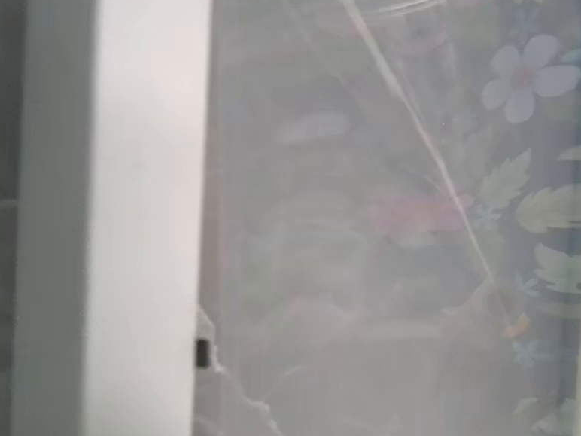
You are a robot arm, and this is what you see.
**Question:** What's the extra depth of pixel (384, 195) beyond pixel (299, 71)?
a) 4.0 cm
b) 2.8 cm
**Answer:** b

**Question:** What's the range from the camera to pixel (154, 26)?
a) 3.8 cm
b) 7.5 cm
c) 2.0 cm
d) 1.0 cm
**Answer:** b

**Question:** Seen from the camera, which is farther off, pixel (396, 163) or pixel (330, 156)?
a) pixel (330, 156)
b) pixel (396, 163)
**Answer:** b

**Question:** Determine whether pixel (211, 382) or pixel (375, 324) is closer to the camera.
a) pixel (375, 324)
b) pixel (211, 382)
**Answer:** b

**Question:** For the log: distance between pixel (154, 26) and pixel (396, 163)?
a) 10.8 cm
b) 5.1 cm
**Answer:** a

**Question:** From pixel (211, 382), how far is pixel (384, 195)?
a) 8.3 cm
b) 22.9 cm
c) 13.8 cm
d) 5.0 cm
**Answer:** a

